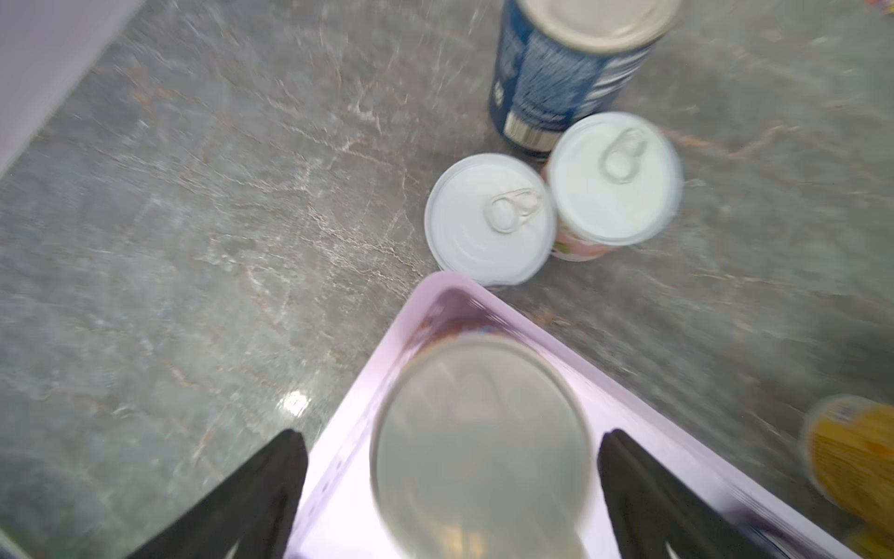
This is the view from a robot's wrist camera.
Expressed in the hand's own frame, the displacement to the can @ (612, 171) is 90 mm right, 57 mm up and 119 mm forward.
